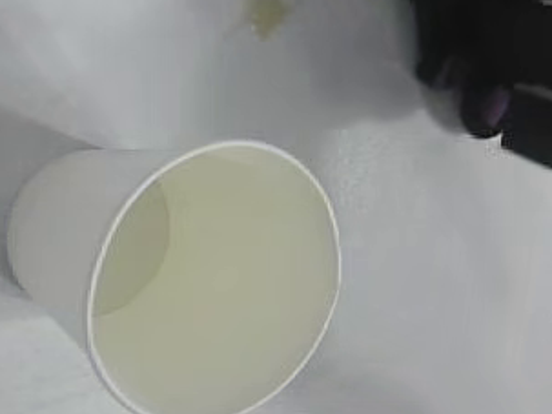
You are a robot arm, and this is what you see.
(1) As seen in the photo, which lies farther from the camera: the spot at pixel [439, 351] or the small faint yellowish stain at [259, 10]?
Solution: the spot at pixel [439, 351]
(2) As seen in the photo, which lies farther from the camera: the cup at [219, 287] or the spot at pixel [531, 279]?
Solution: the spot at pixel [531, 279]
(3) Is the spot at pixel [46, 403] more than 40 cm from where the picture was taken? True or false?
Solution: false
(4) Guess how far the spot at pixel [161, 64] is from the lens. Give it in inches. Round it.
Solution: 11 in
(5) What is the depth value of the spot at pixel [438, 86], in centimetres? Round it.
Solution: 35 cm
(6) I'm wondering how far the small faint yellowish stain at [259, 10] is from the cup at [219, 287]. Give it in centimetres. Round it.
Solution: 9 cm
